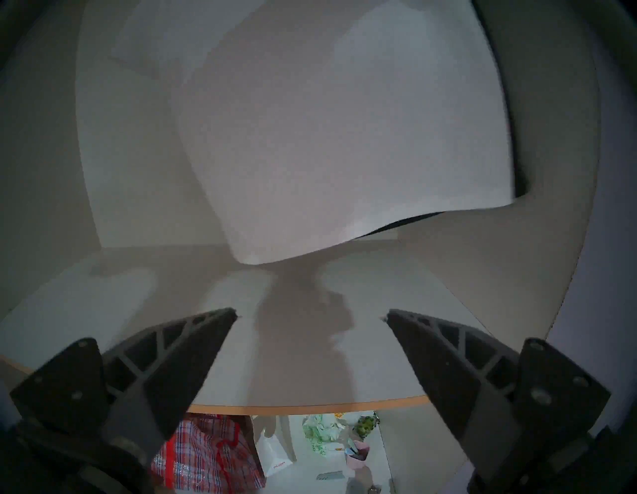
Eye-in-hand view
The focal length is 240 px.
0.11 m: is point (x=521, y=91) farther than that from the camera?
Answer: yep
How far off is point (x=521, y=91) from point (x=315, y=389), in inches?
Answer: Close to 19.1 in.
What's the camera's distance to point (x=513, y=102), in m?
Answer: I'd estimate 0.285 m.
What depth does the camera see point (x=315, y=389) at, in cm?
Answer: That's 29.0 cm.
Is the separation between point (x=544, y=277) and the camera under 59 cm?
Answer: yep
